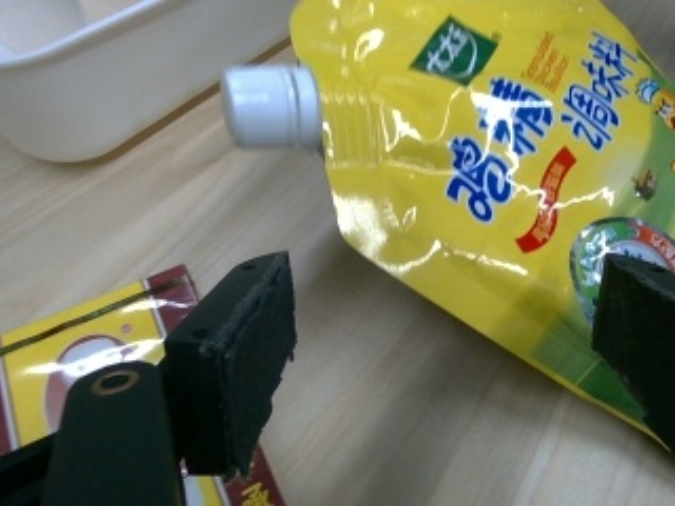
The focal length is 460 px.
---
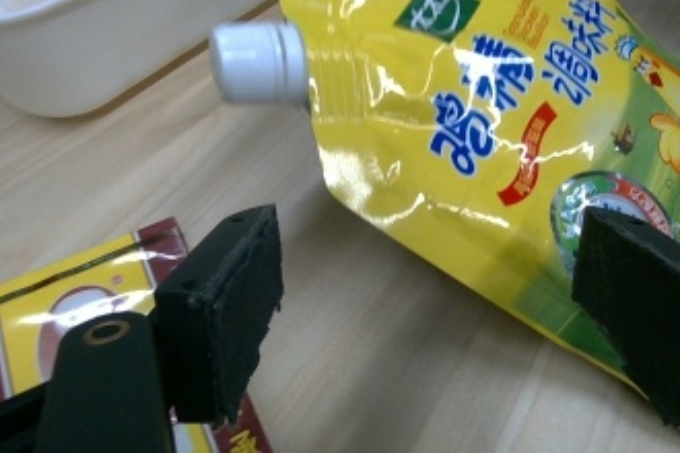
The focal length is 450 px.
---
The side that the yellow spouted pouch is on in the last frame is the right.
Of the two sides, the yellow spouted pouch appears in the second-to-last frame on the right.
